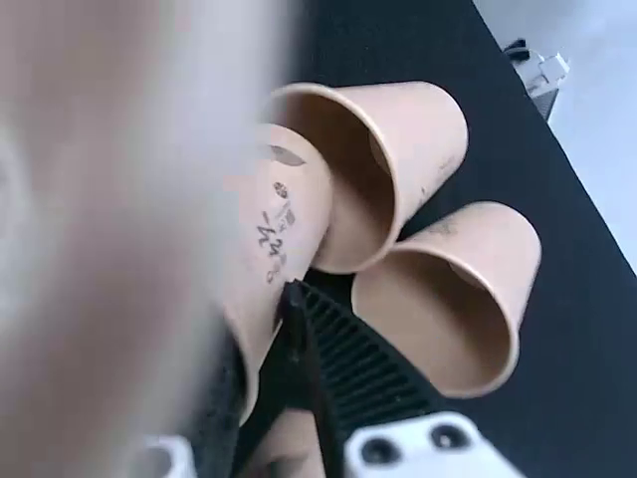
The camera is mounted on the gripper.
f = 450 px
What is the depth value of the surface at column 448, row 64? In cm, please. 27.7 cm
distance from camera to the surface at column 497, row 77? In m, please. 0.309 m
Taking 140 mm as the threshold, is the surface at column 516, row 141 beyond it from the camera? yep
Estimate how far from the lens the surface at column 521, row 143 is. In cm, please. 31.7 cm
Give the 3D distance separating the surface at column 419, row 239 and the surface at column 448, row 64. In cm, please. 14.6 cm
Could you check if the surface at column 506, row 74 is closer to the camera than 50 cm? yep
